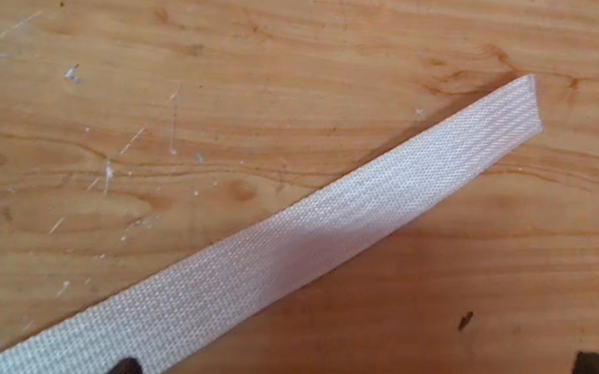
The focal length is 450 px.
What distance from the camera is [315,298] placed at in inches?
6.35

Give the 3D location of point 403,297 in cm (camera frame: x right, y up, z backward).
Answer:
(3.9, -3.7, -16.3)

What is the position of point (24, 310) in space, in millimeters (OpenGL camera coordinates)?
(-82, -33, -155)

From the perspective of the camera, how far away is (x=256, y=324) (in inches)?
6.19

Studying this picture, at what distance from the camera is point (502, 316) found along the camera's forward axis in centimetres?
16.4

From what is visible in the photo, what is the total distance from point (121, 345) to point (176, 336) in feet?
0.051

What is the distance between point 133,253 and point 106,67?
72mm

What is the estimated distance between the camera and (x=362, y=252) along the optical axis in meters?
0.167

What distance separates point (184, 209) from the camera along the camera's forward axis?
0.168 meters

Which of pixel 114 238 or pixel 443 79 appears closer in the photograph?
pixel 114 238

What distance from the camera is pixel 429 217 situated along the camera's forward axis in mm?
174

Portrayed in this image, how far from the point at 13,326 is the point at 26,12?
4.46 inches

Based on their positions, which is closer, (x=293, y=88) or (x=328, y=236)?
(x=328, y=236)

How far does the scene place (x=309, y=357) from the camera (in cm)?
15.5

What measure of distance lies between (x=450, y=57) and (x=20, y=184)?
0.179 meters

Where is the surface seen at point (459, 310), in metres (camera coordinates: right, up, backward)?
(0.059, -0.042, -0.163)

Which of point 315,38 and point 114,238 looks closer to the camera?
point 114,238

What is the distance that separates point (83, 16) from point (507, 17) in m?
0.201

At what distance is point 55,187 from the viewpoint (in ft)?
0.550

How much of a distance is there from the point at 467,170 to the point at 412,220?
1.29 inches

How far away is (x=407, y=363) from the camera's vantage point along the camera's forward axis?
0.156 meters
